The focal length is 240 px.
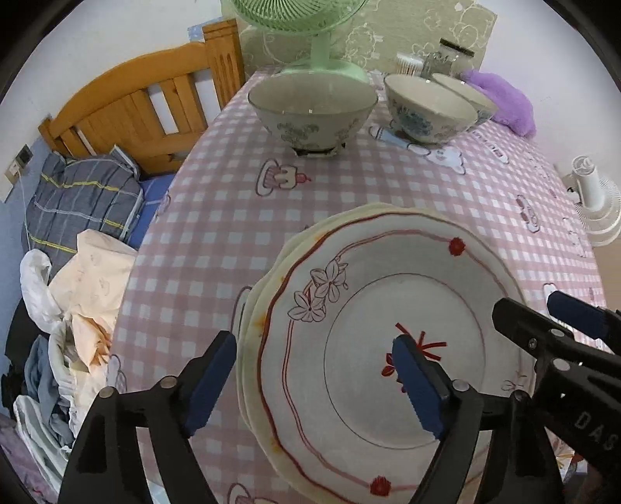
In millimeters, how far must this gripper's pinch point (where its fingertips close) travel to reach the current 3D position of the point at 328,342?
11

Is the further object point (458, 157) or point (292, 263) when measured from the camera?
point (458, 157)

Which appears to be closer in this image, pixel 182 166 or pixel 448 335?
pixel 448 335

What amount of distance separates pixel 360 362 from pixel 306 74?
29.3 cm

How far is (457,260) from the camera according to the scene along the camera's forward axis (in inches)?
5.50

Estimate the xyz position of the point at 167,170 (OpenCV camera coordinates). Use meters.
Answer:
(-0.523, -0.364, 0.686)

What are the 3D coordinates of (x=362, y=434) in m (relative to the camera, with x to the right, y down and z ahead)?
(0.028, 0.095, 0.113)

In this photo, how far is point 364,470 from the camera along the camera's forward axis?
9.6 centimetres

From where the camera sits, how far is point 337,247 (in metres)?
0.133

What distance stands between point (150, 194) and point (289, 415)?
2.520 ft

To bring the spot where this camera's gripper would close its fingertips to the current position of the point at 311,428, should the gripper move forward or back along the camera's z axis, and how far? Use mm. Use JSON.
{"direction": "back", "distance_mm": 23}

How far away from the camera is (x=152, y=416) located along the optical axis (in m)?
0.049

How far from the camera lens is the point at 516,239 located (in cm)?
20.3

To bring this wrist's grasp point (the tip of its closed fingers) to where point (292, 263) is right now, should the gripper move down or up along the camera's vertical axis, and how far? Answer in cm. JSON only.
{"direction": "up", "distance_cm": 3.9}

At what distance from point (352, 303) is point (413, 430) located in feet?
0.298

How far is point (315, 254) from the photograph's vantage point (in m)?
0.132

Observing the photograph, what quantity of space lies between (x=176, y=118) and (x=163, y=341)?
2.179 feet

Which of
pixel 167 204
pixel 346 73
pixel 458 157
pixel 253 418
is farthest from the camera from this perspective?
pixel 346 73

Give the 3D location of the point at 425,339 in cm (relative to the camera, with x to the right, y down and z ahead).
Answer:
(7.2, 4.4, 13.6)

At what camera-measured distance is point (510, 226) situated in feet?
0.689

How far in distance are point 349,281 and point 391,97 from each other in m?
0.228

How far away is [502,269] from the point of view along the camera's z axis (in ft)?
0.423

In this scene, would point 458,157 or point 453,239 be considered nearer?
point 453,239

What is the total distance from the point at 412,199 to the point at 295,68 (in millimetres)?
358

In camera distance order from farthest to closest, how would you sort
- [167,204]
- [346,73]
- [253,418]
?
[346,73] → [167,204] → [253,418]

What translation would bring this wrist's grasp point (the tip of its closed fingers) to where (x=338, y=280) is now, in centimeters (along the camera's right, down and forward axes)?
(1.4, -2.9, 0.4)

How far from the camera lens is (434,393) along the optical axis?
66 mm
